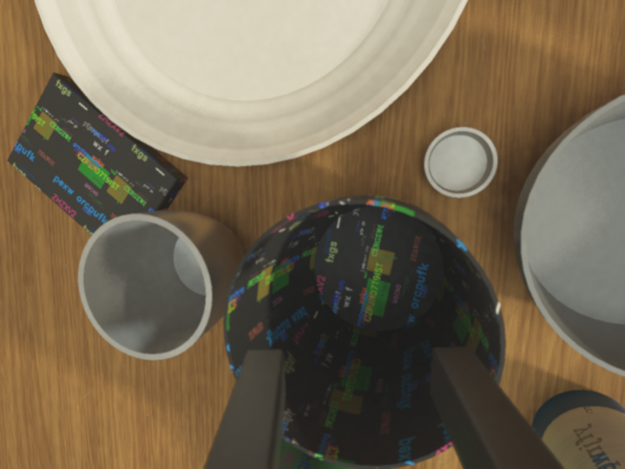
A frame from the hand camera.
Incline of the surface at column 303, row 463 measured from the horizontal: 90°
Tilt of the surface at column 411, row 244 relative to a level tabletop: 0°
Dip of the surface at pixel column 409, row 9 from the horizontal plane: 27°
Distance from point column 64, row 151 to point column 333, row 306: 171mm
